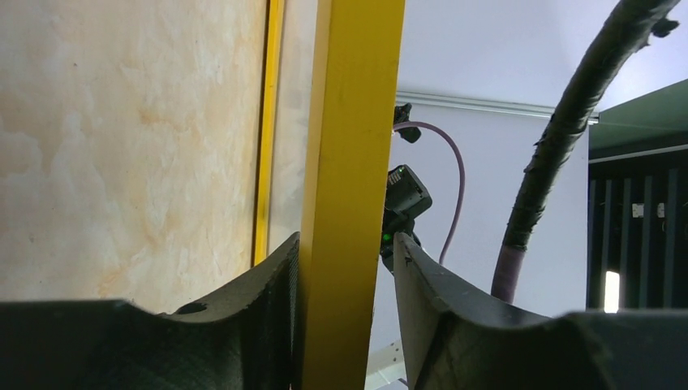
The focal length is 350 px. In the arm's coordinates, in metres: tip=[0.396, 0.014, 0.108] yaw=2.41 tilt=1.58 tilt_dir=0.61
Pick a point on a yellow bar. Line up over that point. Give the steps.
Yellow bar: pixel (359, 23)
Spot straight below the gripper: (124, 235)
Error right in the image: about 0.088 m
Error up in the image: about -0.020 m (measured in the arm's xy plane; from this camera angle, the point appears above the landing spot)
Image right, in the arm's axes = (cos(yaw), sin(yaw)) = (cos(2.41), sin(2.41)) = (-0.744, 0.668)
Image up, in the arm's axes = (-sin(yaw), cos(yaw)) = (-0.668, -0.744)
Move = error right * image right + error up * image up = 0.088 * (-0.744, 0.668) + (-0.020) * (-0.668, -0.744) = (-0.052, 0.074) m
Goal = tip + move = (0.396, 0.014) + (-0.052, 0.074) = (0.344, 0.088) m
Length of the move = sqrt((-0.052)^2 + 0.074^2) = 0.090 m
Lined up already (within 0.02 m)? 0.090 >= 0.02, so no
